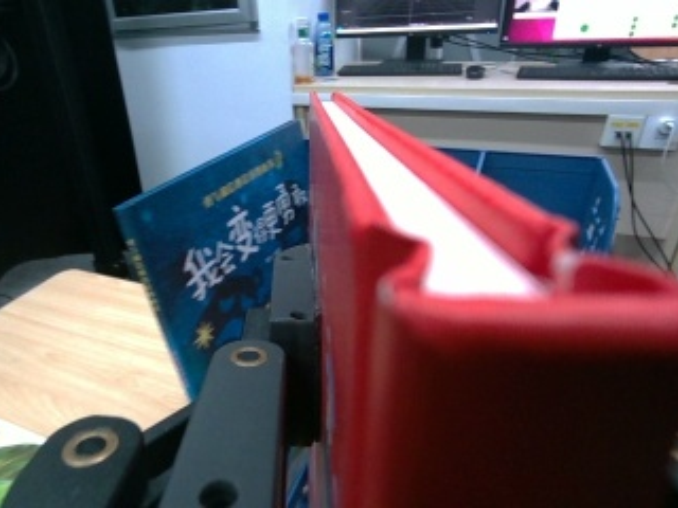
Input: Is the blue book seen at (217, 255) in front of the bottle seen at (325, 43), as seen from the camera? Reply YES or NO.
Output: YES
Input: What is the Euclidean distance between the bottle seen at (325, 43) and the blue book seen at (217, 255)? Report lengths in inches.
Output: It comes to 58.6 inches.
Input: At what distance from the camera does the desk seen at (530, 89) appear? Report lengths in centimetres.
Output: I'd say 136.7 centimetres.
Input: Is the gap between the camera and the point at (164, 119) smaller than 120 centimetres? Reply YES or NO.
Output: NO
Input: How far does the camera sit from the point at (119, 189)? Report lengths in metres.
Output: 1.630 metres or so.
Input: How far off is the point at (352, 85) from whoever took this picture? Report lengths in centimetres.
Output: Roughly 152.1 centimetres from the viewpoint.
